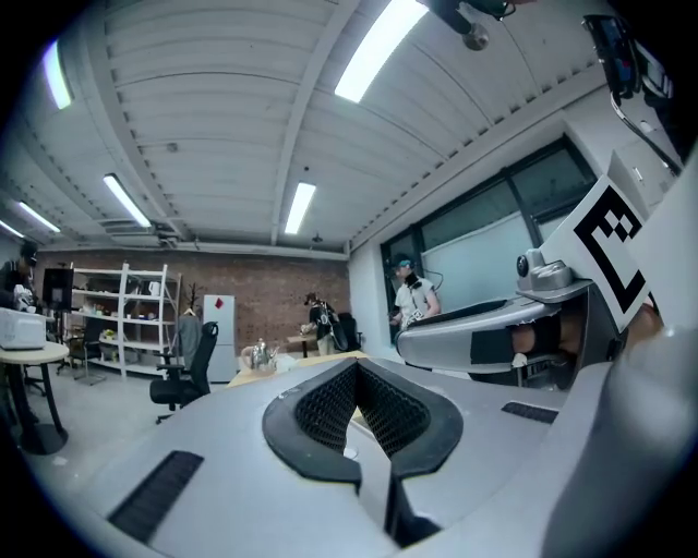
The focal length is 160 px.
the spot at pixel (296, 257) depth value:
3.75 metres
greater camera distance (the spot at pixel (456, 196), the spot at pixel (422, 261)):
The spot at pixel (422, 261)
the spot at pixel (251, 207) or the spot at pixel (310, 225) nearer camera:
The spot at pixel (251, 207)
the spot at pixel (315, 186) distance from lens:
1.69 metres
